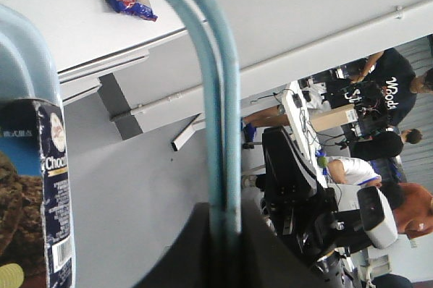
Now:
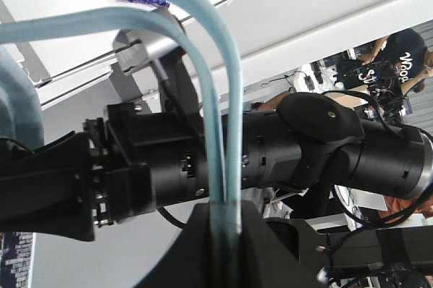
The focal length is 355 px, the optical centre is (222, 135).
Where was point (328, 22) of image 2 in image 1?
[314, 41]
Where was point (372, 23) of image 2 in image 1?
[357, 42]
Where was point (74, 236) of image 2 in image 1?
moved
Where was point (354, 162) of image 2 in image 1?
moved
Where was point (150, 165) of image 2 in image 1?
moved
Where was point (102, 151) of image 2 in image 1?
moved
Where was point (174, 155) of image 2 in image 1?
moved
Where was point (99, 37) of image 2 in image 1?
[84, 45]
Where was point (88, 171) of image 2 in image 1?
moved
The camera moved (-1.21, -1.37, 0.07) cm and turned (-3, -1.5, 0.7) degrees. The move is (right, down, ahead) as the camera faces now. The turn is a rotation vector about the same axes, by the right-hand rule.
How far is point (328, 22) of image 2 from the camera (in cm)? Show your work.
Match in image 1: (314, 41)
Lens distortion: small
With the camera's turn undone = (314, 41) rotated by (3, 1.5, -0.7) degrees = (324, 19)
Parallax in x = 324 - 328 = -4 px, too small to triangulate
Depth by eye: about 124.4 cm
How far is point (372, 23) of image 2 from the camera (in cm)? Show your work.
Match in image 1: (357, 42)
Lens distortion: small
With the camera's turn undone = (357, 42) rotated by (3, 1.5, -0.7) degrees = (369, 19)
Parallax in y = 19 - 23 = -4 px, too small to triangulate
Depth by eye: about 120.2 cm
